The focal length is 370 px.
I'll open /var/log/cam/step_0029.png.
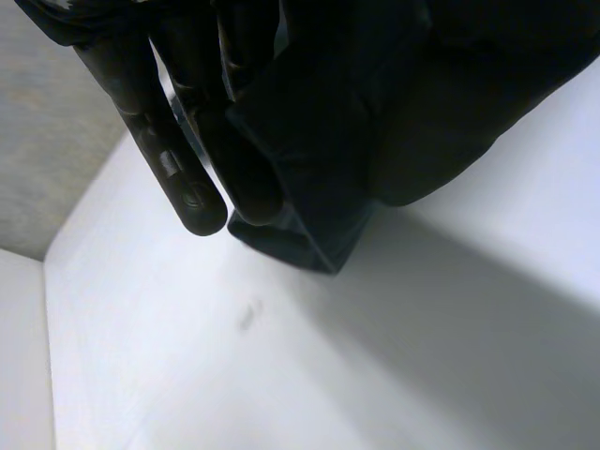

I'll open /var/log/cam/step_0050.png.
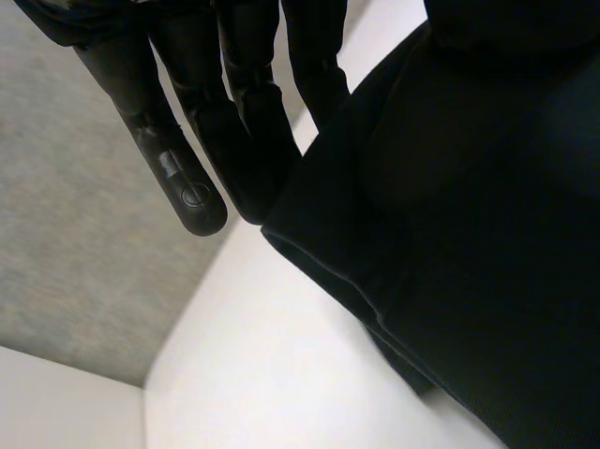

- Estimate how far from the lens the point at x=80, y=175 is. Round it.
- Approximately 61cm.
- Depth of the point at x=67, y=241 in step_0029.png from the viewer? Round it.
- Approximately 64cm.
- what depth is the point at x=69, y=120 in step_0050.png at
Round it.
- Approximately 59cm.
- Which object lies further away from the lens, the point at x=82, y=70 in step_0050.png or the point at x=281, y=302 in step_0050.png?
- The point at x=82, y=70 in step_0050.png.
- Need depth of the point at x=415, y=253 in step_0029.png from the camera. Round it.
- Approximately 21cm.
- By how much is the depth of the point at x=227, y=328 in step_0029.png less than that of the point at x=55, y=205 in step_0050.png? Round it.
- 33cm.
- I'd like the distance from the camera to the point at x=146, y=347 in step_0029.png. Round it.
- Approximately 34cm.
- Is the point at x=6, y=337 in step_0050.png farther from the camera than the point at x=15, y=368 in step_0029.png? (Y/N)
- Y.
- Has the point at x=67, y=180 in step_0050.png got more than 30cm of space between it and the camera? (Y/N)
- Y.
